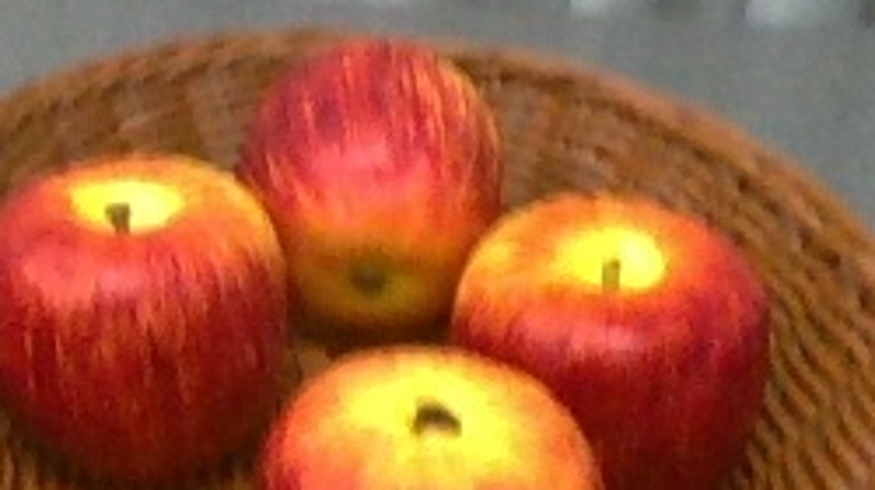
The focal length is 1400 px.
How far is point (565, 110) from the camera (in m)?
0.400
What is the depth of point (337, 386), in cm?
26.2
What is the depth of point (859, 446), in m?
0.292
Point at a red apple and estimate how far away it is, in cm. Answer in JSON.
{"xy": [127, 271], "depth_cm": 28.9}
